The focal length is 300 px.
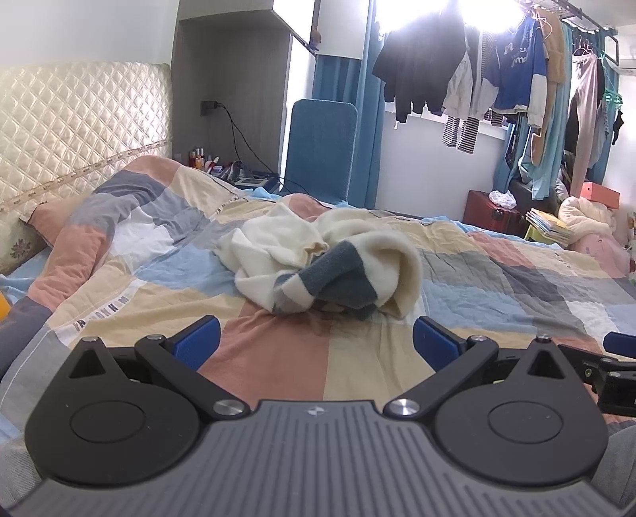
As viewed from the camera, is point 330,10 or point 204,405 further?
point 330,10

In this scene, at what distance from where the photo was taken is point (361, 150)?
7.917ft

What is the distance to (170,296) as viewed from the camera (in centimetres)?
52.6

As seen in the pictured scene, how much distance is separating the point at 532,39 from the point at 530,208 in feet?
4.06

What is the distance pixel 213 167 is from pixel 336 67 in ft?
4.52

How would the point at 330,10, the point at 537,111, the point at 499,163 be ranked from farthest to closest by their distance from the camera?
the point at 499,163
the point at 330,10
the point at 537,111

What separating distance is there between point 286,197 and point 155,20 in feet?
3.76

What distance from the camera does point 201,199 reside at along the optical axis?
2.991 feet

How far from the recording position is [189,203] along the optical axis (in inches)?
34.24

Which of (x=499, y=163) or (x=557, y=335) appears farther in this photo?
(x=499, y=163)

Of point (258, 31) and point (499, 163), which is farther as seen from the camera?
point (499, 163)

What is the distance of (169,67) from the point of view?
1.09m

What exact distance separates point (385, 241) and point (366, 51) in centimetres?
217.9

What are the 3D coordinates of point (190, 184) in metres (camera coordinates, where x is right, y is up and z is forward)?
(-0.423, 0.223, 0.914)

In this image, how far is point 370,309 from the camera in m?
0.53

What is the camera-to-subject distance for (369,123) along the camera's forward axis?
2.31 m

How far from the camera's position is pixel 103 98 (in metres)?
0.77

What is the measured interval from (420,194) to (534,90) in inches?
62.86

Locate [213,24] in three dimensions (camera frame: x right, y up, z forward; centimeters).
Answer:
(-52.8, 114.8, 112.3)

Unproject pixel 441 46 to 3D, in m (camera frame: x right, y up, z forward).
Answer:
(0.629, 1.052, 1.176)

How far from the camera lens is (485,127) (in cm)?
219.0

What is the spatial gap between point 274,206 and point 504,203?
197.5cm

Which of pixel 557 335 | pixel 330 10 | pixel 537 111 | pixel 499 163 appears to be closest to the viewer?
pixel 557 335
